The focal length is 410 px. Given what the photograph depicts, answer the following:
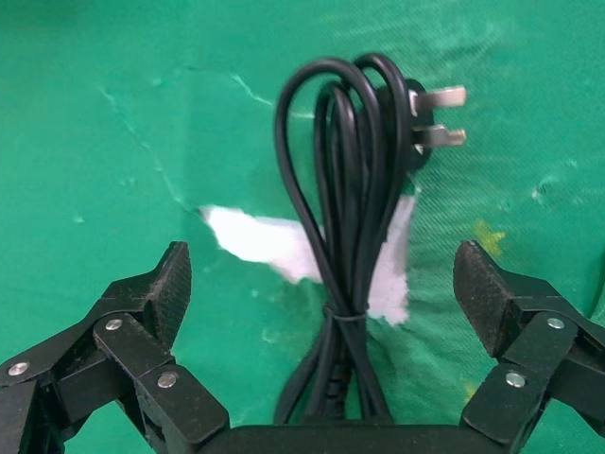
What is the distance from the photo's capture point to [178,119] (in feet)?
0.89

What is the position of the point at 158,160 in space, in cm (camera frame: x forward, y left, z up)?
(27.7, 9.8, 4.5)

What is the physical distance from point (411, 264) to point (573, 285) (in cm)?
8.8

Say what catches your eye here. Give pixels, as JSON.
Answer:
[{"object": "coiled power cord", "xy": [351, 218]}]

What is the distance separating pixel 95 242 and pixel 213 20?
0.570 ft

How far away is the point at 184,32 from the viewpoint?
265 millimetres

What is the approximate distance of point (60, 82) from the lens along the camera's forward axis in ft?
0.96

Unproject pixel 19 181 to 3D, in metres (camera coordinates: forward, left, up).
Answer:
(0.308, 0.215, 0.035)

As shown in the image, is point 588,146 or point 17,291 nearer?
point 588,146

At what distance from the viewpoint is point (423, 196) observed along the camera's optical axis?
238 millimetres

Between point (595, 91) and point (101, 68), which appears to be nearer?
point (595, 91)

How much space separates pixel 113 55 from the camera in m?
0.28

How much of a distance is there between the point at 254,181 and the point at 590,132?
0.618ft

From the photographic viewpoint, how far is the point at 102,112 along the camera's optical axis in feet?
0.94

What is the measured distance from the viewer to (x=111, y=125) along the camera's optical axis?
11.19 inches

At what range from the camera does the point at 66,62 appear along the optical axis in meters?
0.29

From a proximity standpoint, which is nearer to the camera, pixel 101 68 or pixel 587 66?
pixel 587 66

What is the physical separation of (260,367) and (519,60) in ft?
0.77
